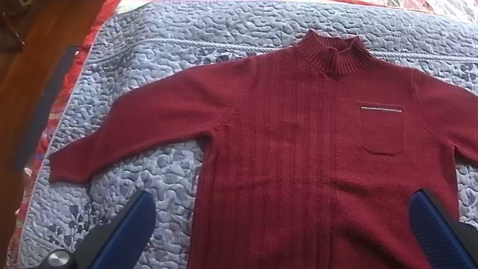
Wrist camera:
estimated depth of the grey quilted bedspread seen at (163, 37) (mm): 675
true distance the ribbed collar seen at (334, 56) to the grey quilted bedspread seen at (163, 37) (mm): 385
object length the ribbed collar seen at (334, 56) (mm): 178
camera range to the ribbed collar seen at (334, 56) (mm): 660
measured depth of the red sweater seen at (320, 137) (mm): 581
